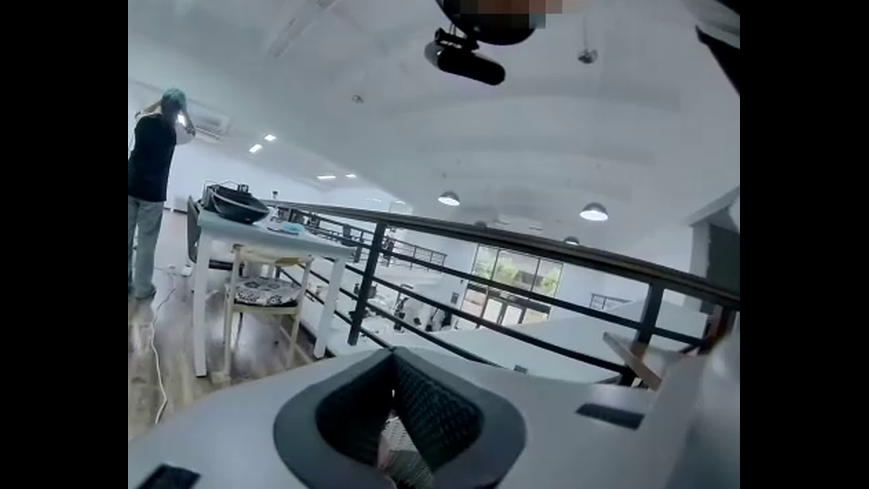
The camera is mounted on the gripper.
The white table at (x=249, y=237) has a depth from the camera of 64 centimetres.
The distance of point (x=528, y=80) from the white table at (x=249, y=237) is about 391 centimetres.
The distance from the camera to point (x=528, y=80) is 268 centimetres.
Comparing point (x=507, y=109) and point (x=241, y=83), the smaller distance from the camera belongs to point (x=241, y=83).
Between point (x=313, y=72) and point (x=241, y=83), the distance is 127 centimetres.
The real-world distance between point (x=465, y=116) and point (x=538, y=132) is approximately 146 centimetres.
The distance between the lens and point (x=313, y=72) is 263 centimetres.
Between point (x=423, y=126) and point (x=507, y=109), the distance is 180 centimetres.
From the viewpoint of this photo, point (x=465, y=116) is 379 centimetres away.
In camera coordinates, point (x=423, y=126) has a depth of 428 centimetres.
